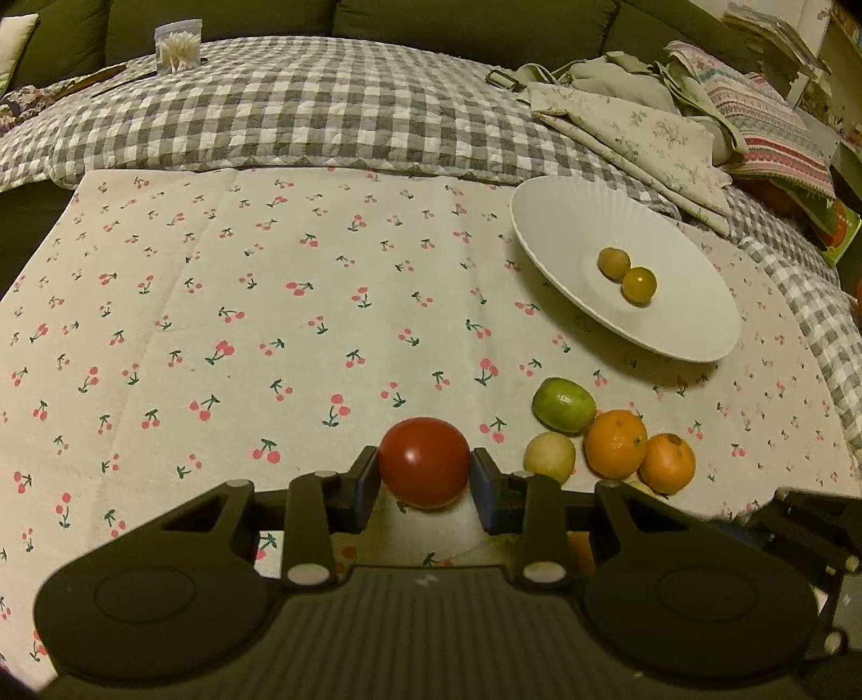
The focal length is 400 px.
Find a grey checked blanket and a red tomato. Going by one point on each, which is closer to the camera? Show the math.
Grey checked blanket: at (301, 113), depth ≈ 31.3 cm
Red tomato: at (423, 462), depth ≈ 14.4 cm
Compare the depths: 14.4 < 31.3
Closer: red tomato
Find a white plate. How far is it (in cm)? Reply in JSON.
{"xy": [560, 231], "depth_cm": 30.6}
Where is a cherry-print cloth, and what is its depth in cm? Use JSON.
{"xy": [215, 301], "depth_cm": 22.7}
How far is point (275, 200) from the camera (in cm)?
29.9
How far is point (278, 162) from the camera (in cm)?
31.7
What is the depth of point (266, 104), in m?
0.306
